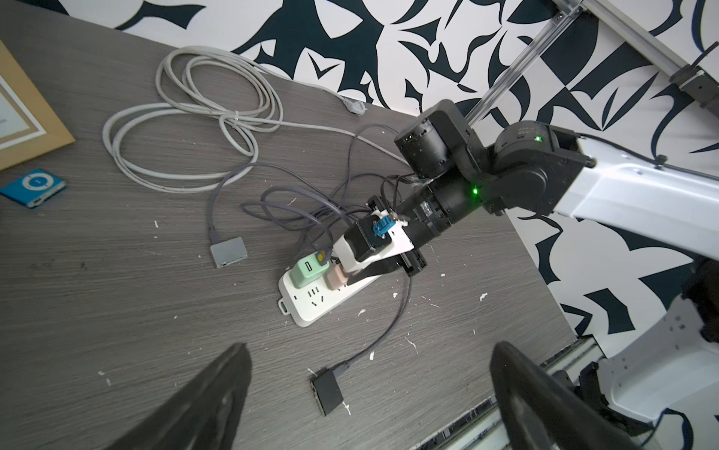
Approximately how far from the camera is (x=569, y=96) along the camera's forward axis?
0.715m

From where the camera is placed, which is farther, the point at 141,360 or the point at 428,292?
the point at 428,292

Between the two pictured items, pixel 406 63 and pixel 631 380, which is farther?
pixel 406 63

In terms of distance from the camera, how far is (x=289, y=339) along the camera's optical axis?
13.20 inches

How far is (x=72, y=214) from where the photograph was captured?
28.8 cm

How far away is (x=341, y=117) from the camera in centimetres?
63.5

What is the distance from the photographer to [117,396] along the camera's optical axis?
242 millimetres

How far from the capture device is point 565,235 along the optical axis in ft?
2.397

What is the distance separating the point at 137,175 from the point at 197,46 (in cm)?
32.1

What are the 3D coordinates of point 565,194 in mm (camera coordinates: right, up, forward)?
(176, 19, 222)

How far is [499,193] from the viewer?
0.241 m

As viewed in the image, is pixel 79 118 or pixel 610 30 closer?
pixel 79 118

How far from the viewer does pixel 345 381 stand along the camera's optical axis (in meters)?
0.343

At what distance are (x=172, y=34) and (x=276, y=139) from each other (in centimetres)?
27.0

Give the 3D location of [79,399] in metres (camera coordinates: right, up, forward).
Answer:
(-0.264, -0.157, 0.230)

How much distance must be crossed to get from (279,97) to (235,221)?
31.4 centimetres

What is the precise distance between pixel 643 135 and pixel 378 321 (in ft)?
2.450
